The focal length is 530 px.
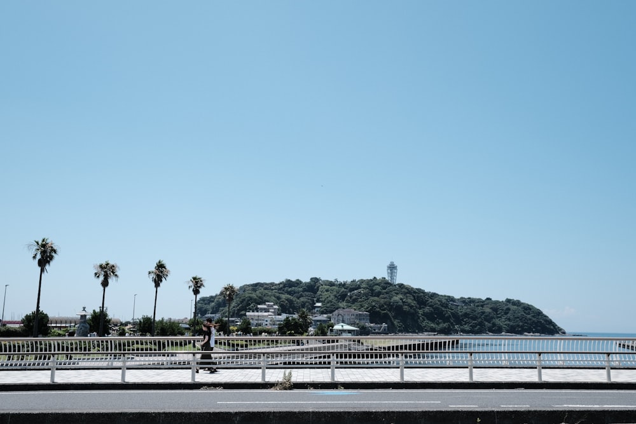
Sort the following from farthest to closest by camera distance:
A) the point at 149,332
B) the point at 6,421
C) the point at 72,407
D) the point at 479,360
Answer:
the point at 149,332 > the point at 479,360 > the point at 72,407 > the point at 6,421

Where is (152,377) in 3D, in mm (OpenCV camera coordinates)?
(-5256, 5266, 16859)

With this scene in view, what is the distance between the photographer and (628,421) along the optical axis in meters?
9.73

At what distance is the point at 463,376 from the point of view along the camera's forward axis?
1764cm

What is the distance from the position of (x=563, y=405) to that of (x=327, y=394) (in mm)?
5600

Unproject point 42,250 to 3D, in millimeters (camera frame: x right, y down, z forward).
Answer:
(-31753, 4478, 61344)

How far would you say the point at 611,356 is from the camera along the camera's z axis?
2489cm

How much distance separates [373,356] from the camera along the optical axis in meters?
19.3

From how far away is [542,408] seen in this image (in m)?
10.3

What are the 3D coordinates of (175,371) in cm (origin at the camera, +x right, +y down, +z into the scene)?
(-524, 585, 1948)

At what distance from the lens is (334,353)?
1603 centimetres

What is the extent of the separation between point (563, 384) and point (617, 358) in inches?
258

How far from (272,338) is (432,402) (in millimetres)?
9368

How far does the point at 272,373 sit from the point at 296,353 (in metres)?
2.63

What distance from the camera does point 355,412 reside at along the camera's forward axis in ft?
32.0

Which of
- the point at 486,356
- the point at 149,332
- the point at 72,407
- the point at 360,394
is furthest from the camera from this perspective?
the point at 149,332

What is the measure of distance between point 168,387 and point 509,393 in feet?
30.7

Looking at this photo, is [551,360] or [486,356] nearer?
[551,360]

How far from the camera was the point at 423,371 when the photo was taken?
1911 centimetres

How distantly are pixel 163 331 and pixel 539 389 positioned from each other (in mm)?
63925

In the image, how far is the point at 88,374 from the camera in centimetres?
1831

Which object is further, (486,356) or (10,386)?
(486,356)
